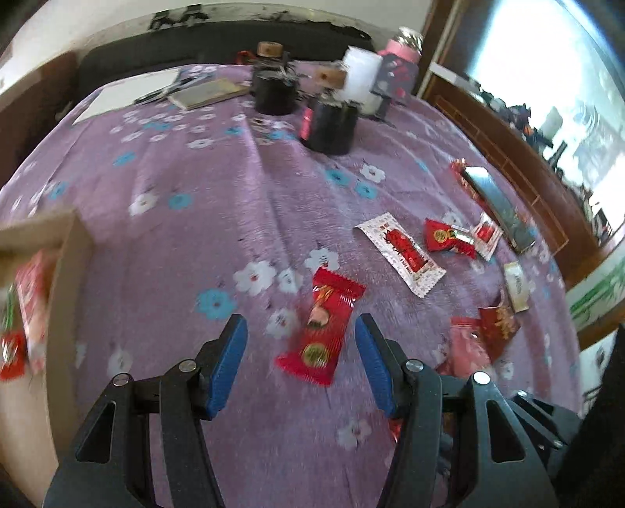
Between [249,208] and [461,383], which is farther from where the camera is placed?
[249,208]

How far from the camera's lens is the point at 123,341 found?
0.110m

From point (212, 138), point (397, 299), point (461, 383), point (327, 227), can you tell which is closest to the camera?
point (461, 383)

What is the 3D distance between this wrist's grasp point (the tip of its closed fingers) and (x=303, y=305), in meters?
0.018

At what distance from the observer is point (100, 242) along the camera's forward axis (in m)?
0.138

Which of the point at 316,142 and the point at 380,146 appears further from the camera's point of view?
the point at 380,146

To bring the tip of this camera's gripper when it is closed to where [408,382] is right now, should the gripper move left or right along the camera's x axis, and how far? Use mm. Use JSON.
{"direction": "right", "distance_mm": 37}

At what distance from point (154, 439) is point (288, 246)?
0.154 meters

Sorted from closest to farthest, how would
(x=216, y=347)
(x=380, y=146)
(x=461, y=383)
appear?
1. (x=461, y=383)
2. (x=216, y=347)
3. (x=380, y=146)

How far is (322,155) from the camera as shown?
23.4cm

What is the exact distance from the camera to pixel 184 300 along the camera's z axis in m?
0.134

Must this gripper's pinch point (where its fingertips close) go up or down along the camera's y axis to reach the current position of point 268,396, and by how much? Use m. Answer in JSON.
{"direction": "down", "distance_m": 0.041}

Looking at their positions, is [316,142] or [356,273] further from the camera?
[316,142]

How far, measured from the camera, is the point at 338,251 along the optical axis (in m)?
0.175

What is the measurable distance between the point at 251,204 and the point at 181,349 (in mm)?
116

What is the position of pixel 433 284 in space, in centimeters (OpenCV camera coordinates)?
(10.3, 2.2, 16.8)

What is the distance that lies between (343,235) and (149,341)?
0.154m

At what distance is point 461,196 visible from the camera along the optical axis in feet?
0.842

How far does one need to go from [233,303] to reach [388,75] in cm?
36.5

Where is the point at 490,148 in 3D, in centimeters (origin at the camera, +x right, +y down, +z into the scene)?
(79.0, -45.1, 69.5)

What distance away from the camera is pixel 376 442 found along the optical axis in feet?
0.347

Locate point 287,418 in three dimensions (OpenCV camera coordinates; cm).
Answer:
(-0.7, 8.7, 10.9)

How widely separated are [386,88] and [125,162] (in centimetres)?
35.5

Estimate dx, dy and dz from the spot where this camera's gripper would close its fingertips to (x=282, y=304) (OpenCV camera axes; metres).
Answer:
(-0.011, -0.005, 0.015)

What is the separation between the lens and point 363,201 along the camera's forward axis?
210 mm

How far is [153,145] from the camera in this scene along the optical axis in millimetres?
209

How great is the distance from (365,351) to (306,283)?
0.219ft
